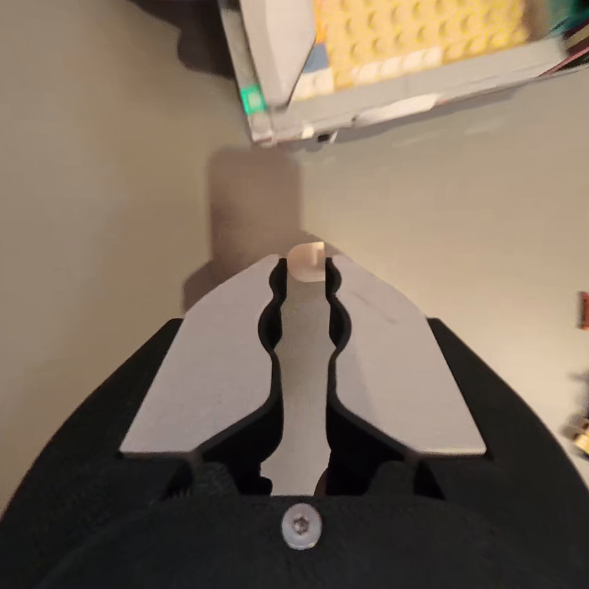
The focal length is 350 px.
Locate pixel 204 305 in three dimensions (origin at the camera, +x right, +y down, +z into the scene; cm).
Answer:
(-2.5, 0.3, 10.2)

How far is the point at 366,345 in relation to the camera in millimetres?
86

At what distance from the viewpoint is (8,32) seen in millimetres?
187

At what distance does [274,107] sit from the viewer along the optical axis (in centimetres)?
11.9

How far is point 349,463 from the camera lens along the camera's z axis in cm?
7.7

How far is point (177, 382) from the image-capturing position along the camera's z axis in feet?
0.258

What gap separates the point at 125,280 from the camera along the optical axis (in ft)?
0.653

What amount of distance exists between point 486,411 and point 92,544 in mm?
69

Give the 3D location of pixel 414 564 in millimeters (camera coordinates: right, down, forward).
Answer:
(16, 35, 47)

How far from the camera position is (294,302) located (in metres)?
0.198

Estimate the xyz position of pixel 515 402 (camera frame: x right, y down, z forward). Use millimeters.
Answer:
(45, 22, 71)

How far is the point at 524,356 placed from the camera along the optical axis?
0.196 m

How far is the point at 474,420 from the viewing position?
0.068 meters
